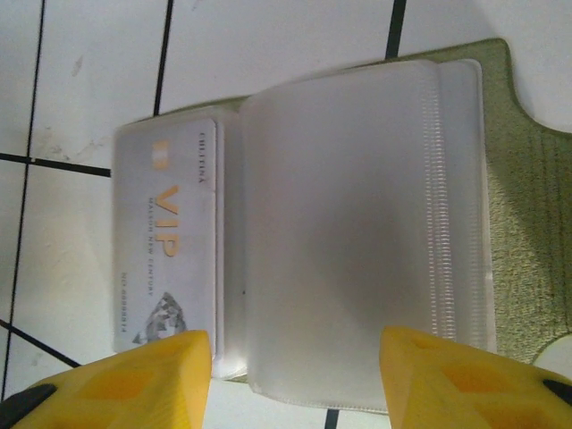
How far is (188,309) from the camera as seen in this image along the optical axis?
0.425ft

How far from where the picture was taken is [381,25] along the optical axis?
0.111m

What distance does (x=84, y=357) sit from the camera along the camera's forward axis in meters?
0.176

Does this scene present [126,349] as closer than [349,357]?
No

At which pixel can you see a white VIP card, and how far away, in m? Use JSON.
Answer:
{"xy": [170, 258], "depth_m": 0.134}

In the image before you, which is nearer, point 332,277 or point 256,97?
point 332,277

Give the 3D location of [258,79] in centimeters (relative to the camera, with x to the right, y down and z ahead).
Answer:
(-1.0, -5.2, 13.1)

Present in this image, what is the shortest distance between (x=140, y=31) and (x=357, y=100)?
0.381ft

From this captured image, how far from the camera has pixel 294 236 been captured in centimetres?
11.1

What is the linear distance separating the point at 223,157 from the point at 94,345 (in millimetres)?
122

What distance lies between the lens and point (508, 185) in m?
0.091

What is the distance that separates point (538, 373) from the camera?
0.211ft

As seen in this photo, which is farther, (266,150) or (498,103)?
(266,150)

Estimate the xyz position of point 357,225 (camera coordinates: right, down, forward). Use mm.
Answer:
(21, 2, 102)

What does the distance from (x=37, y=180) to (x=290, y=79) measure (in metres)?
0.161

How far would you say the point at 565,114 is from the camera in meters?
0.089

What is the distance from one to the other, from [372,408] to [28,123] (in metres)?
0.229

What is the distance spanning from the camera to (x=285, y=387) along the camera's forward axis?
11.2cm
